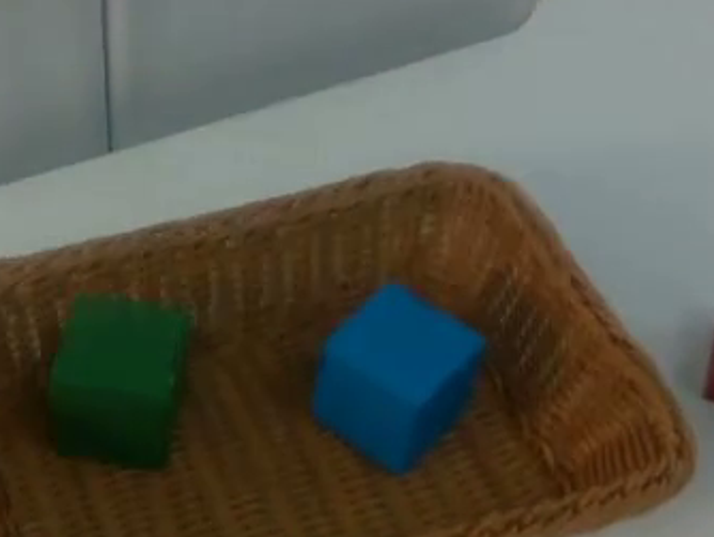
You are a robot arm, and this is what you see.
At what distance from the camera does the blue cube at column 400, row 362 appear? 0.532 meters
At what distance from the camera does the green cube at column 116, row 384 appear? 0.519 meters
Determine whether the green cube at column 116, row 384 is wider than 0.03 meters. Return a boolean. True
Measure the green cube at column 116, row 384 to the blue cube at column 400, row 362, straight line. 0.116 meters
